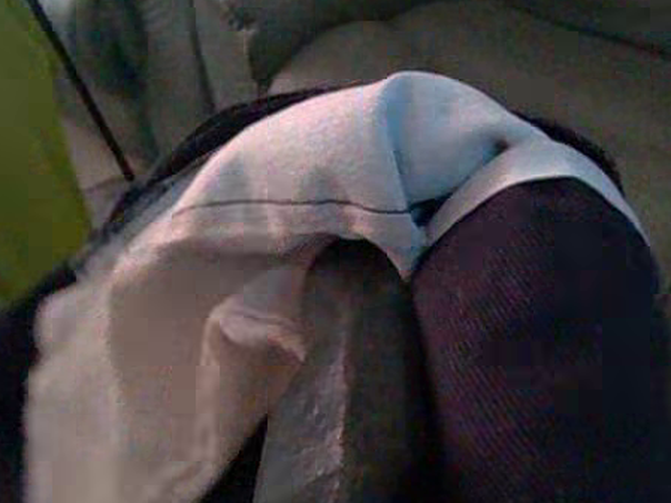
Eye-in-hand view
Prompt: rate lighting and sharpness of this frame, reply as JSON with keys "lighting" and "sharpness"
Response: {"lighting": "dim", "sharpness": "soft and grainy"}

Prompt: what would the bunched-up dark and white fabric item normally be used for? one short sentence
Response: It looks like a piece of clothing, so it would normally be worn.

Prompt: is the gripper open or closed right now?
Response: Can't tell from this view

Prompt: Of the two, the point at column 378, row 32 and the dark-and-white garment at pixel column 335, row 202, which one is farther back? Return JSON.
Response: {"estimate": "point at column 378, row 32"}

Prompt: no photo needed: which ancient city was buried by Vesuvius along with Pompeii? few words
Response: Herculaneum

